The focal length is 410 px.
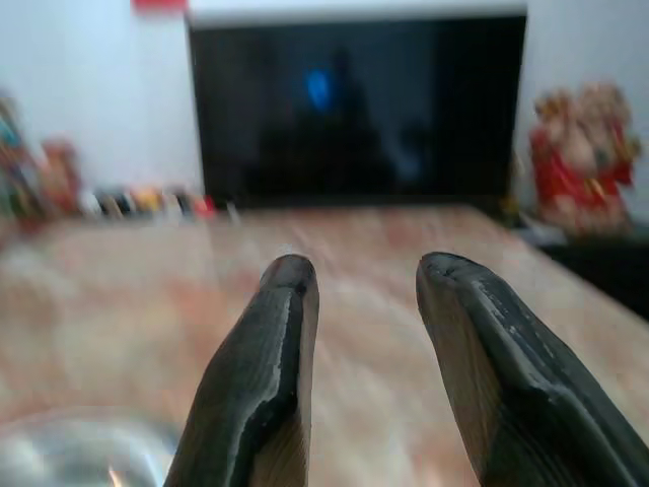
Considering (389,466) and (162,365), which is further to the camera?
(162,365)

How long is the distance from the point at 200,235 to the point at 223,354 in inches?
29.49

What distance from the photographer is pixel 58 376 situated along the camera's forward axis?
33.5cm

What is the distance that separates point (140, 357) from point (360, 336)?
19.6 cm

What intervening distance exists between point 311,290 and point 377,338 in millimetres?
303

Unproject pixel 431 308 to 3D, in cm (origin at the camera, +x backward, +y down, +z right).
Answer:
(-9.3, 1.5, 2.5)

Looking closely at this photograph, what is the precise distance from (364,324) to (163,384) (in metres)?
0.185

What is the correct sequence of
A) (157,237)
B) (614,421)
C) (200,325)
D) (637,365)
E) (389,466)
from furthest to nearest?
(157,237) → (200,325) → (637,365) → (389,466) → (614,421)

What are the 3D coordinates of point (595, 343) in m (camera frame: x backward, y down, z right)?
(-0.359, 0.090, 0.241)

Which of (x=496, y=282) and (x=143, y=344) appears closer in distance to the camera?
(x=496, y=282)

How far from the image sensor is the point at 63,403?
0.996 feet

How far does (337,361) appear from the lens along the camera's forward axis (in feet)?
1.121

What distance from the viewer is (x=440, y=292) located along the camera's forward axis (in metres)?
0.084

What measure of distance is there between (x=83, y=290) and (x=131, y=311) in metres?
0.108

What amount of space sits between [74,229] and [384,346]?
77.9 cm

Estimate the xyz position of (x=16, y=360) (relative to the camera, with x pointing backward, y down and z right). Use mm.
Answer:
(-362, 105, -271)

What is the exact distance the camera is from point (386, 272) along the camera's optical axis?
0.519m

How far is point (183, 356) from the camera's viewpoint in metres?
0.357

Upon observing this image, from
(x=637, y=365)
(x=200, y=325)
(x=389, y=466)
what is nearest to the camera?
(x=389, y=466)

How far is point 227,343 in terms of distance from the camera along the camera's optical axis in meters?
0.066

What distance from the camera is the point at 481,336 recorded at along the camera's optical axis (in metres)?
0.065

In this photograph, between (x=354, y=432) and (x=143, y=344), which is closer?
(x=354, y=432)

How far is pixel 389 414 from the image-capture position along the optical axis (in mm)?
282
